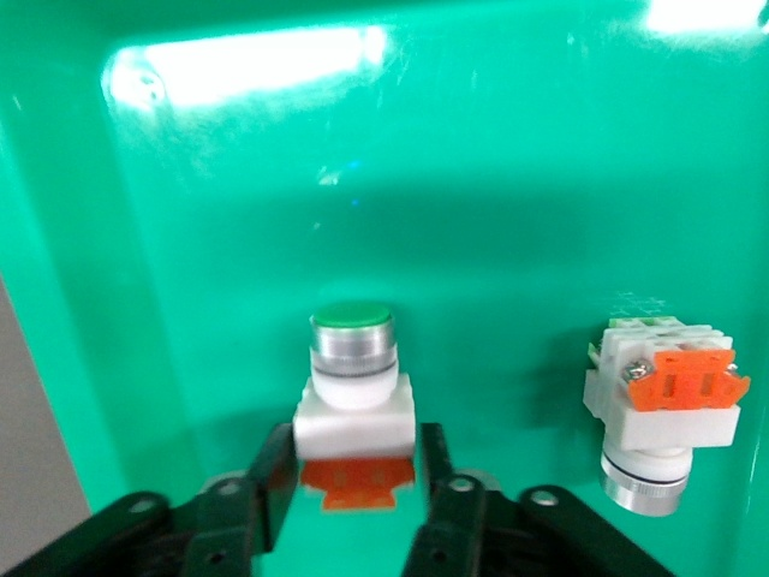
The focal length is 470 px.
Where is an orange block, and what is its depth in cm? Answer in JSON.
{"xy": [690, 379], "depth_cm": 14.2}
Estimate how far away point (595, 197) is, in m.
0.152
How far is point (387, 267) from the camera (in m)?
0.157
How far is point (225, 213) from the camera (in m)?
0.149
